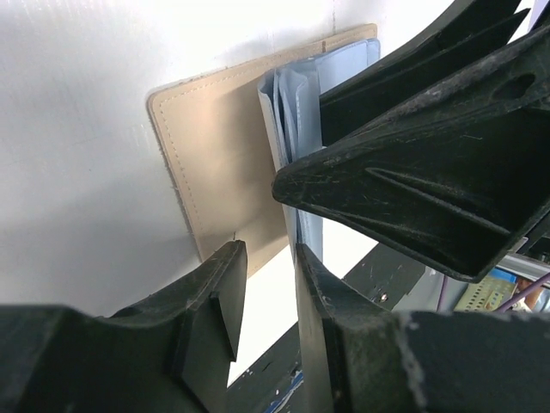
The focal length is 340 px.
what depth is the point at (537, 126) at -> 94 mm.
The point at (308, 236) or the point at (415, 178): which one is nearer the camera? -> The point at (415, 178).
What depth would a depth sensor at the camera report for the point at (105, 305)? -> 131 mm.
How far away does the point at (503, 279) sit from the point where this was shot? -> 785 mm.
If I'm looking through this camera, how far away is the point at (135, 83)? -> 115 mm.
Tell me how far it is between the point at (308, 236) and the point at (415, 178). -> 56 mm.
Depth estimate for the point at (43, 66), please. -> 95 mm.
